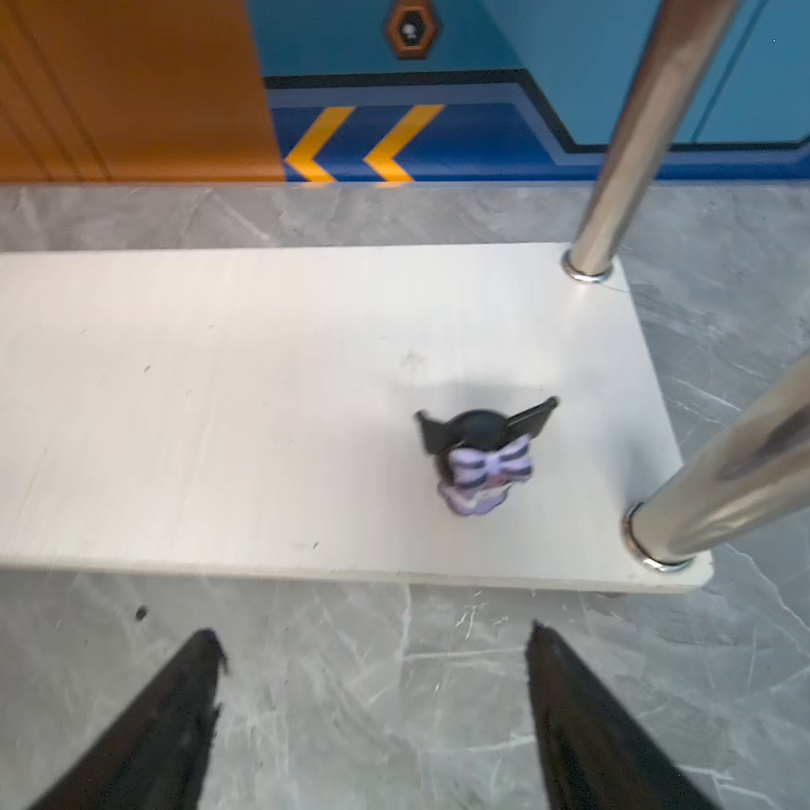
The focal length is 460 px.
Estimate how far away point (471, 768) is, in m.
0.218
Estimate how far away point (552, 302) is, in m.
0.272
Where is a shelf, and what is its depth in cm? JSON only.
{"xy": [160, 422], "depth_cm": 25.0}
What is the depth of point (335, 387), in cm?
25.3
